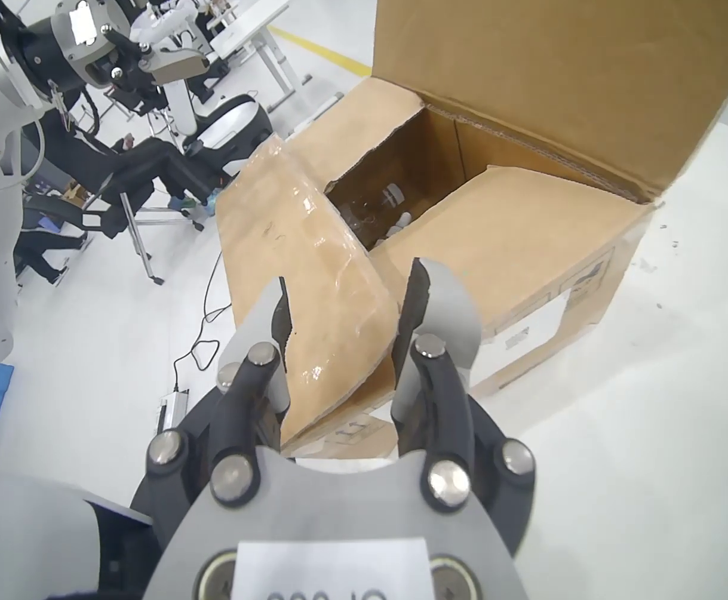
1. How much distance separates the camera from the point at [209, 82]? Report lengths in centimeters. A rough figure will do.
350 centimeters
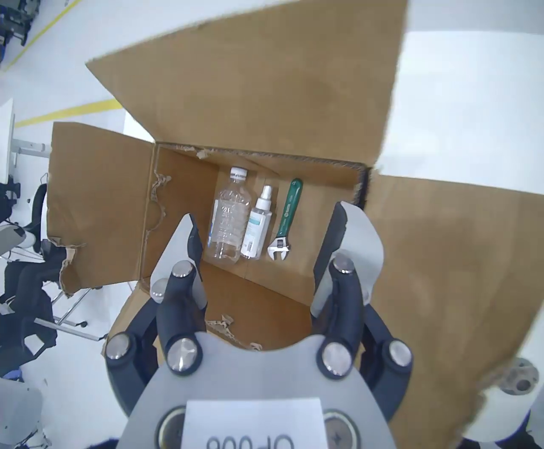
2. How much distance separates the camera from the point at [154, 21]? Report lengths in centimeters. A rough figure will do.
138 centimeters
